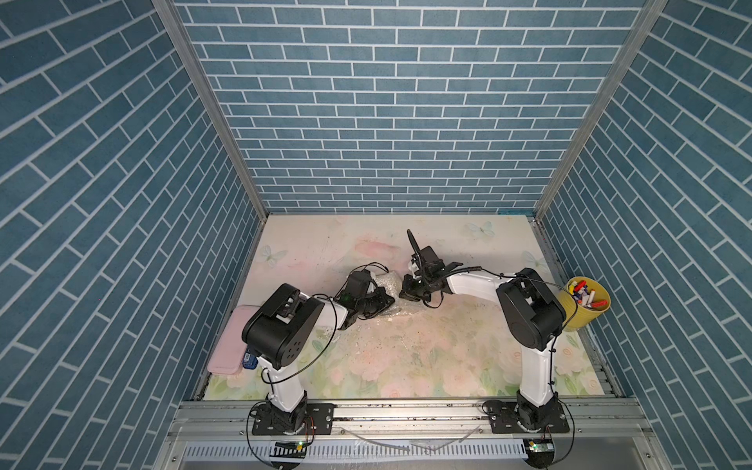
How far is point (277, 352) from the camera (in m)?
0.480
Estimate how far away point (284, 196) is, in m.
1.210
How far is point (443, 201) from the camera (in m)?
1.223
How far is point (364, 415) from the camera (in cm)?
76.9
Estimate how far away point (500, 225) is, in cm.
121.5
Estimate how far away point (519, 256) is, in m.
1.108
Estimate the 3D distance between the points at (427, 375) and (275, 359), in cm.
49.2
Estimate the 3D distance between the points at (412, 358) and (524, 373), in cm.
32.9
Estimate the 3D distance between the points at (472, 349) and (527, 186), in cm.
69.2
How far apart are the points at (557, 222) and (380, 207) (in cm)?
72.2
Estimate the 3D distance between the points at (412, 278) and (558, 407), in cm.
51.7
